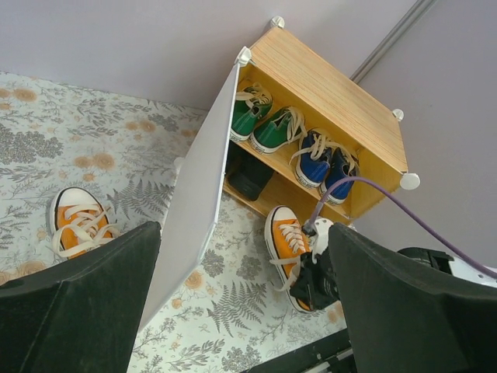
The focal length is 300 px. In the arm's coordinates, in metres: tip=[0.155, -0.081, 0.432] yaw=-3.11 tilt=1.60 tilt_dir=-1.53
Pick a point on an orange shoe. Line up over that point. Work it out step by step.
Orange shoe: at (78, 215)
Where the gripper would land: below the image
Error right in the image: about -0.104 m
Error up in the image: about 0.212 m
Image right, in the arm's axes = (cos(yaw), sin(yaw)) = (cos(-3.11), sin(-3.11)) = (-1.000, -0.032)
Image up, in the arm's axes = (-sin(yaw), cos(yaw)) = (0.032, -1.000)
Move = error right * image right + error up * image up = -0.104 * (-1.000, -0.032) + 0.212 * (0.032, -1.000) = (0.111, -0.209) m
Goal = tip + move = (0.155, -0.081) + (0.111, -0.209) = (0.266, -0.290) m
Length of the move = sqrt(0.111^2 + (-0.209)^2) = 0.237 m
Lined up before the move (within 0.02 m)? 0.237 >= 0.02, so no
